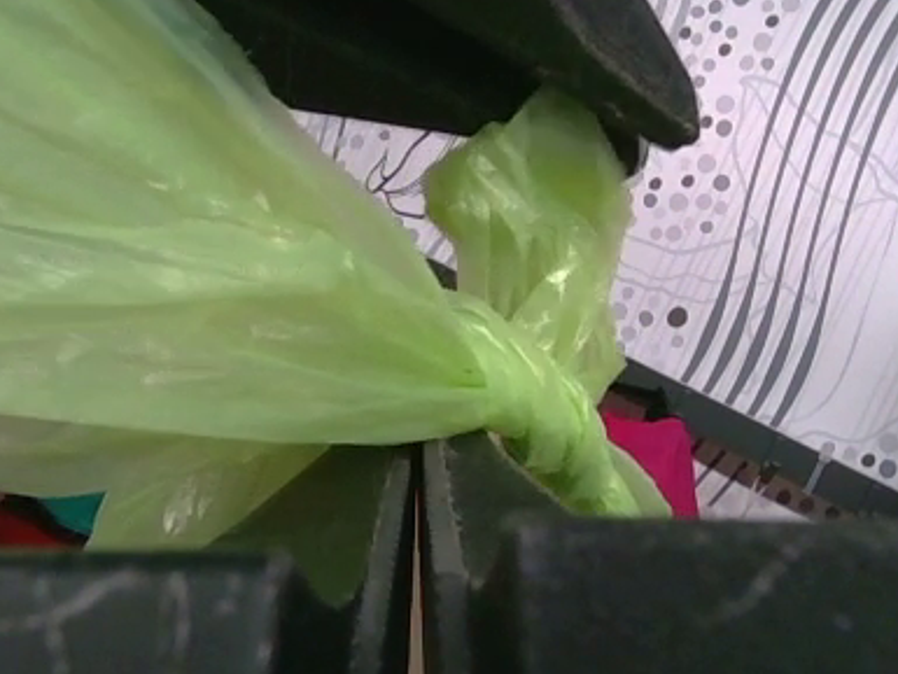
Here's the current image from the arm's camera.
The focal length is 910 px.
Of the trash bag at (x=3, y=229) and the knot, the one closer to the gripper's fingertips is the knot.
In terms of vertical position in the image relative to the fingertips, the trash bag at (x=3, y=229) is further up.
